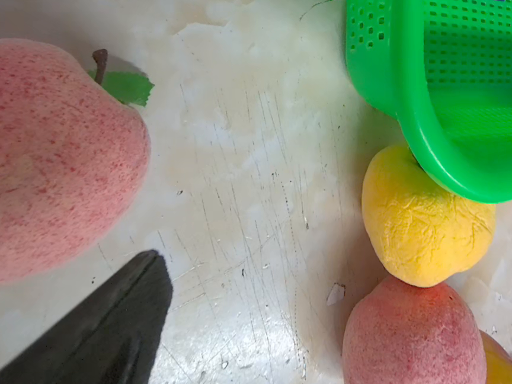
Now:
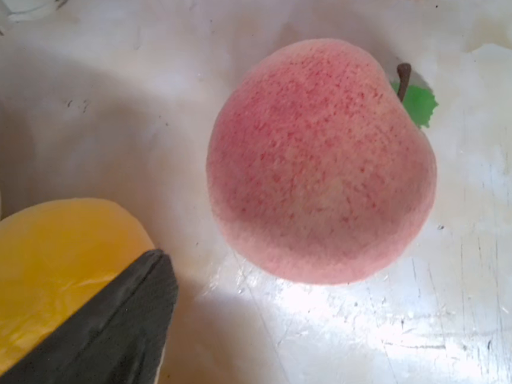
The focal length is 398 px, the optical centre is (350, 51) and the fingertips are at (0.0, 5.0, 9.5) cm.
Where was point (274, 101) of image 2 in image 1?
out of view
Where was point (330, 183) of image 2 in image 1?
[17, 162]
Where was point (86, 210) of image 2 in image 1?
out of view
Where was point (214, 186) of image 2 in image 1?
out of view
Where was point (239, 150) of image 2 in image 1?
out of view
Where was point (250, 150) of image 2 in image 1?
out of view
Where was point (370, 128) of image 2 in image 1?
[56, 104]
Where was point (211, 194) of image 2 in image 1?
out of view
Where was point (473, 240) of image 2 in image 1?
[211, 192]
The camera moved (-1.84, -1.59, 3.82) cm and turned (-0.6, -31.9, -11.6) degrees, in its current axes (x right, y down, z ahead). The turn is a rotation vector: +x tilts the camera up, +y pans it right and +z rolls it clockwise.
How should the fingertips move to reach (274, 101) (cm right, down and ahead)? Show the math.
Same point in image 1: out of view, so can't triangulate
Depth ≈ 10.7 cm
Right of the camera = (x − centre x) × depth / focal length = (274 − 350) × 10.7 / 398 = -2.0 cm
Down from the camera = (y − centre y) × depth / focal length = (101 − 51) × 10.7 / 398 = 1.3 cm
From the fingertips = (right, down, depth) − fingertips = (-2.0, 1.3, 10.7) − (0.0, 5.0, 9.5) = (-2.0, -3.7, 1.2) cm
Would closing now pinch that exact spot? no
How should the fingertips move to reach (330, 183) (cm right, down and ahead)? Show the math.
Same point in image 1: (17, 162)
Lens distortion: small
With the camera's turn undone = (17, 162) rotated by (0.6, 31.9, 11.6) degrees = (283, 99)
Shift in y = 99 − 183 = -84 px
Pixels from centre = 99 − 51 = 48 px
Depth = (focal length × move down − pixels from centre × move ahead) / shift = (398 × (-1.59) − 48 × 3.82) / (-84) = (-632.82 − 183.36) / (-84) = -816.18 / (-84) = 9.7 cm
Right of the camera ≈ -0.5 cm
Down from the camera ≈ 3.0 cm
From the fingertips = (right, down, depth) − fingertips = (-0.5, 3.0, 9.7) − (0.0, 5.0, 9.5) = (-0.5, -2.0, 0.2) cm
Would closing now pinch that exact spot? maybe
